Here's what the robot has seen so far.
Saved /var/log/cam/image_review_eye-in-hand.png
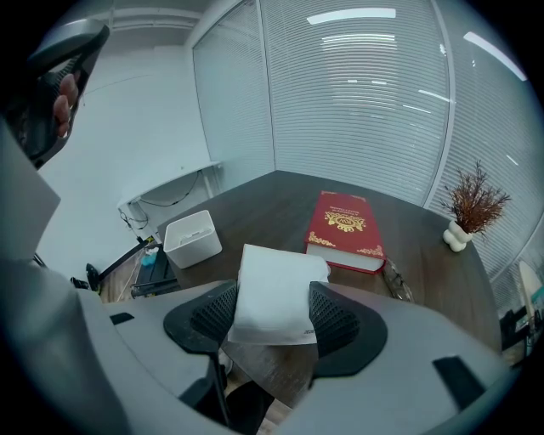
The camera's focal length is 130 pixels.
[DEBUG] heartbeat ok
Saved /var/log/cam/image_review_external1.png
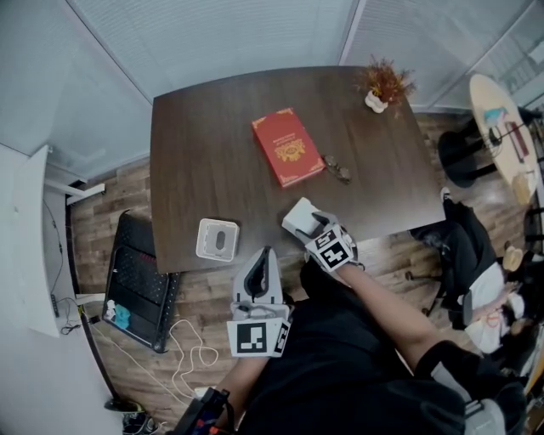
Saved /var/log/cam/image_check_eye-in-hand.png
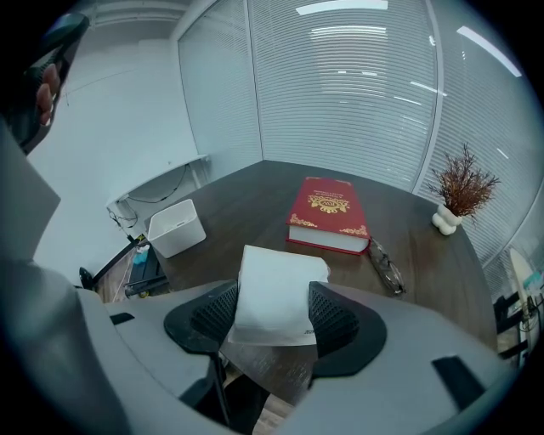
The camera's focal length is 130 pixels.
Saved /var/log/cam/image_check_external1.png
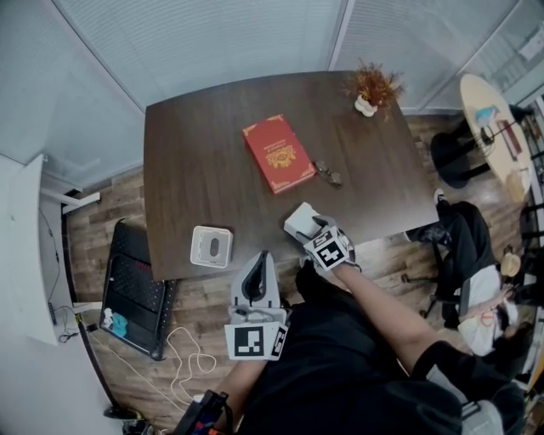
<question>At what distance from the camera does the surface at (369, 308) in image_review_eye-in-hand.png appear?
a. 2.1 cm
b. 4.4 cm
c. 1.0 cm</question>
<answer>b</answer>
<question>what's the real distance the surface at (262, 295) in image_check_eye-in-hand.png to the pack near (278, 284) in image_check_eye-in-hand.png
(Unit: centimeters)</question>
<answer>1.4 cm.</answer>
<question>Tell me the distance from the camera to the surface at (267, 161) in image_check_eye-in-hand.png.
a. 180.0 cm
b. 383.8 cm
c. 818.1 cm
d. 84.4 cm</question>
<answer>d</answer>
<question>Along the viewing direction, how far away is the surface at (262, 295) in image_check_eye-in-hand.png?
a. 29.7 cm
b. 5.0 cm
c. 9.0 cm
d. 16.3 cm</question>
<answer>c</answer>
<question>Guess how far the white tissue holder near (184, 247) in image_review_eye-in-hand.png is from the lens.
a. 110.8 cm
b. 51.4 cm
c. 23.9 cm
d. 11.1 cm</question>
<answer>c</answer>
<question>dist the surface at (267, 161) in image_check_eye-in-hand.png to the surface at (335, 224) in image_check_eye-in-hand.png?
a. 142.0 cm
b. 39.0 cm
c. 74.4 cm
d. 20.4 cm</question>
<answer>c</answer>
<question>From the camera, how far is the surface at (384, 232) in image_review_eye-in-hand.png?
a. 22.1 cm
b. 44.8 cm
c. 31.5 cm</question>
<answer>c</answer>
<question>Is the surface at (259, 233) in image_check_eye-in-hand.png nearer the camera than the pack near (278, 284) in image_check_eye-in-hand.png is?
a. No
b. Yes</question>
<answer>a</answer>
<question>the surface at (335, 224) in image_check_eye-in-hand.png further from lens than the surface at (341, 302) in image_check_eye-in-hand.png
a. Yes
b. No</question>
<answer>a</answer>
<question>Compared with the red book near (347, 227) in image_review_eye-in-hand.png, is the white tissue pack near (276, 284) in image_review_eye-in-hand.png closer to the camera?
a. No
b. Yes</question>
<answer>b</answer>
